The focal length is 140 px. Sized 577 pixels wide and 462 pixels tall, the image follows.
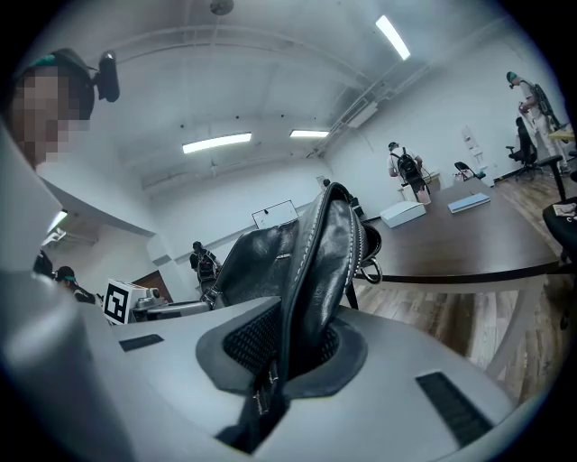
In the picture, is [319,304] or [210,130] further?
[210,130]

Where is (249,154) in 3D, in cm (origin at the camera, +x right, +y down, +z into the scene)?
(-105.8, -206.6, 345.5)

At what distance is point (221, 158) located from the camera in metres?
3.052

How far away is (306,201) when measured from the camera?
13.973 feet

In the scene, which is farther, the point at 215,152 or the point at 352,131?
the point at 352,131

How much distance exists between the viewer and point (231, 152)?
3059 millimetres

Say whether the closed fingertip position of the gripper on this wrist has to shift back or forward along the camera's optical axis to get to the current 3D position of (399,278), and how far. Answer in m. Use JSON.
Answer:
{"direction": "forward", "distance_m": 0.225}

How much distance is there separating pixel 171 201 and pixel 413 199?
4.223 metres

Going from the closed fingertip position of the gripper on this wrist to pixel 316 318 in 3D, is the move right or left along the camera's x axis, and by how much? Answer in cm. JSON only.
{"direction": "right", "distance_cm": 2.6}

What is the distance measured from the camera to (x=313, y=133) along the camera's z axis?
2909mm

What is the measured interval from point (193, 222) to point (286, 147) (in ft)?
11.227

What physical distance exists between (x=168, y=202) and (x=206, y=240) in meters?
1.376

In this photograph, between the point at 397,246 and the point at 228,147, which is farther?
the point at 228,147

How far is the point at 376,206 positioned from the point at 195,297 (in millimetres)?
5769

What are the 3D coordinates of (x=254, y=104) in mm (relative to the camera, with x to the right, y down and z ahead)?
(-643, -2461, 2095)

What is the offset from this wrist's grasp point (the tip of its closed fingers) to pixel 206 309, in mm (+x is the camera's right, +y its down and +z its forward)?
(-120, 72, 70)

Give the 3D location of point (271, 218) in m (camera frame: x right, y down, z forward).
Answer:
(-0.406, -0.264, 3.545)

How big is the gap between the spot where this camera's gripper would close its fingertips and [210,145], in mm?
2688

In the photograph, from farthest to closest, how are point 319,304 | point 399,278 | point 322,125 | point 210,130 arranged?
point 322,125 → point 210,130 → point 399,278 → point 319,304

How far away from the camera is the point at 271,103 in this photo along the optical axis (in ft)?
7.332

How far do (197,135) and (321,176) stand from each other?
4.047 m

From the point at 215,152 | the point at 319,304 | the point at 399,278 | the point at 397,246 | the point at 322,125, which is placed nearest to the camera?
the point at 319,304

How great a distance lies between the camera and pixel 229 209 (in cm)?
326.3

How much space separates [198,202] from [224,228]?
919mm

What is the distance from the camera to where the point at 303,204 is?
4.204 meters

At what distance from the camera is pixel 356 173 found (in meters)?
4.205

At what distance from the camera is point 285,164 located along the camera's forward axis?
4233 mm
